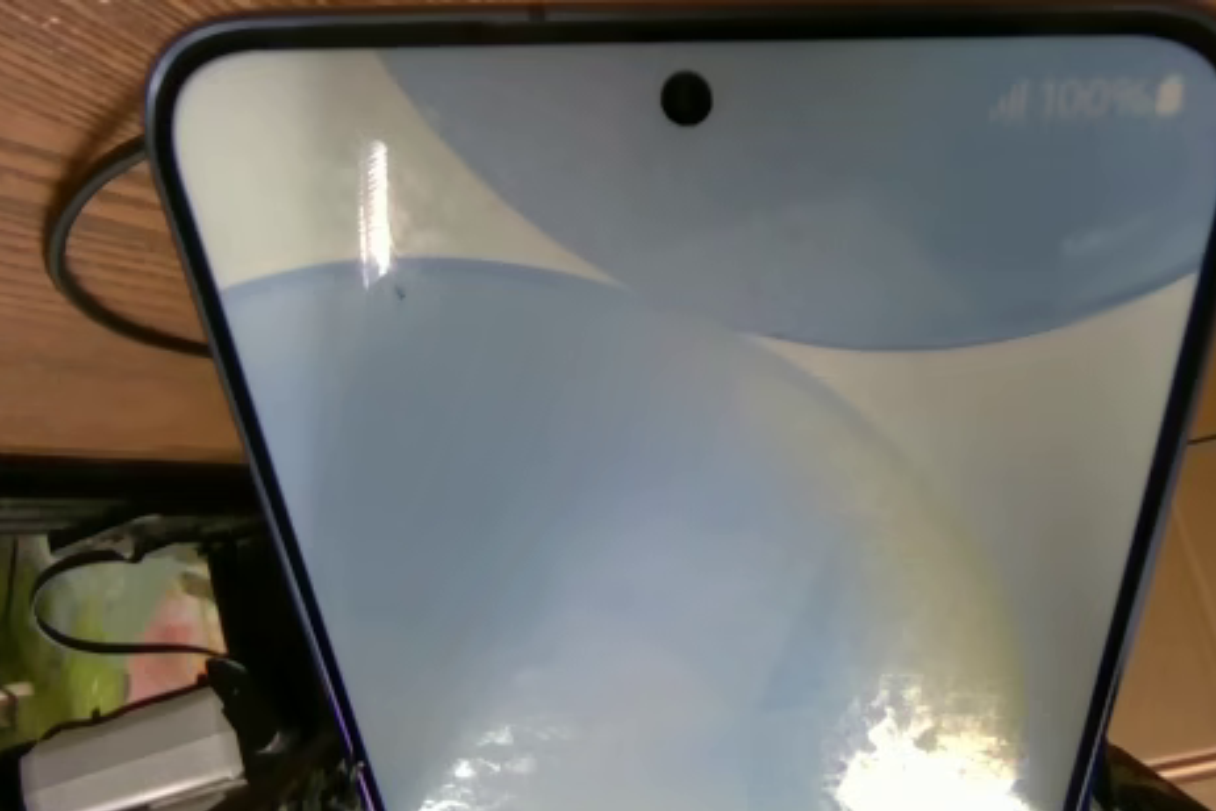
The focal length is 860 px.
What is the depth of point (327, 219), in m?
0.062
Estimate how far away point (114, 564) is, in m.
0.425
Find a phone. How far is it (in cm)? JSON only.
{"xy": [709, 301], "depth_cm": 6.5}
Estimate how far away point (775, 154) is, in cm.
6.0
